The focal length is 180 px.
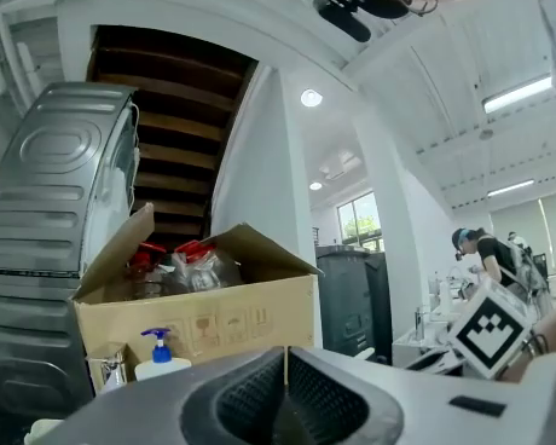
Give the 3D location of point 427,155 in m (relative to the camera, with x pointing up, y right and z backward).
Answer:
(1.103, 2.241, -2.294)

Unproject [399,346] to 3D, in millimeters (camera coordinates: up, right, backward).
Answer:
(-520, 534, -586)

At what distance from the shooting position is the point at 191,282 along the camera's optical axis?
546 millimetres

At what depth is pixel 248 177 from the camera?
139.3 centimetres

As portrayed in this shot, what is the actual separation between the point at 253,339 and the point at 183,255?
0.39 meters

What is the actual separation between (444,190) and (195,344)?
4.87 metres

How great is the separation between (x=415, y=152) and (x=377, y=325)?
2.62 meters

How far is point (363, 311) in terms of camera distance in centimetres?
100.9

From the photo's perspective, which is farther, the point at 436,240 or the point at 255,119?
the point at 436,240

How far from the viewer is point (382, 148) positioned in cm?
134.5

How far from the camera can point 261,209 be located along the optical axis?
112.6 centimetres

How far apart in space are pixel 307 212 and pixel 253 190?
1.792ft

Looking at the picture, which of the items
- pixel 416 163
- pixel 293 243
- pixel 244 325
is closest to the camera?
pixel 244 325

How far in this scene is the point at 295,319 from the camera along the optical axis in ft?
1.30

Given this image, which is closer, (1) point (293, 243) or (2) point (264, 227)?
(1) point (293, 243)

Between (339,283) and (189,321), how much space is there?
877 millimetres

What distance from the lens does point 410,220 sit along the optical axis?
1090mm

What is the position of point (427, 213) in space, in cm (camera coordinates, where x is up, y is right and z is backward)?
(28.3, 301.7, -311.9)

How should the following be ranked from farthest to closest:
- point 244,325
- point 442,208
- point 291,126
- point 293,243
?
point 442,208
point 291,126
point 293,243
point 244,325

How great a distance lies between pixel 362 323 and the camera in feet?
3.16

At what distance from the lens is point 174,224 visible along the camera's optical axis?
1958 mm

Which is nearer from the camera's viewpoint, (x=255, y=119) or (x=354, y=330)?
(x=354, y=330)

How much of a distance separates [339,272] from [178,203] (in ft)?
5.69
